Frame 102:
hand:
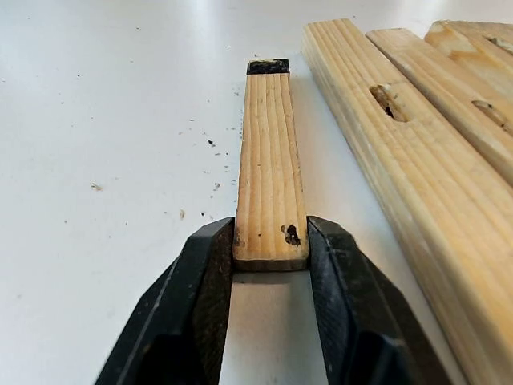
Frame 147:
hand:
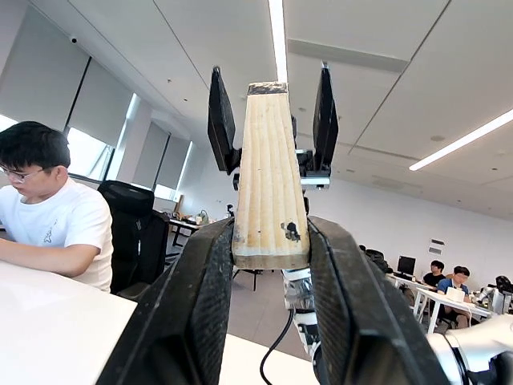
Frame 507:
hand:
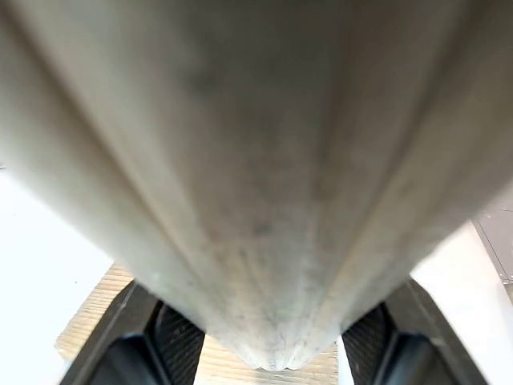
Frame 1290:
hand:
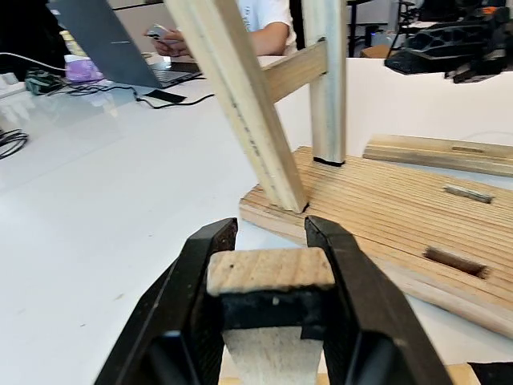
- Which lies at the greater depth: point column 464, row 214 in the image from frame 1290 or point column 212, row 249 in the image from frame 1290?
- point column 464, row 214 in the image from frame 1290
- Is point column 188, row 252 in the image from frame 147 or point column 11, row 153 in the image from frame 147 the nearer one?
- point column 188, row 252 in the image from frame 147
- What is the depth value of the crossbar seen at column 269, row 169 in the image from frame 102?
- 10.9 centimetres
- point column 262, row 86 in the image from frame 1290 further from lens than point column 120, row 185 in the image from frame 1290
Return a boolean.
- false
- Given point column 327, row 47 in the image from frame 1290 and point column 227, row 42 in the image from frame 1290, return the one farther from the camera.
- point column 327, row 47 in the image from frame 1290
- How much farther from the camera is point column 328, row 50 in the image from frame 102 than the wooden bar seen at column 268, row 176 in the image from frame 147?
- 5.5 centimetres
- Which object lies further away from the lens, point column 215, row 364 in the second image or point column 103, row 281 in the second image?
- point column 103, row 281 in the second image
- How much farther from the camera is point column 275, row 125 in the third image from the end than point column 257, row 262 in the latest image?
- 6.8 centimetres
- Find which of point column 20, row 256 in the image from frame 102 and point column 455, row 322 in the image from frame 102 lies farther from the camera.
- point column 20, row 256 in the image from frame 102
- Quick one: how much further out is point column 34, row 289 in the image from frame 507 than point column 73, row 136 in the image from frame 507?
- 22.9 centimetres
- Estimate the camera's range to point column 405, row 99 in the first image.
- 12.3 centimetres
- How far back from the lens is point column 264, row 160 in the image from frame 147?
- 11.3 centimetres
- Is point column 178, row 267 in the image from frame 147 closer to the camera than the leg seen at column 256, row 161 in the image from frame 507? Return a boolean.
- false
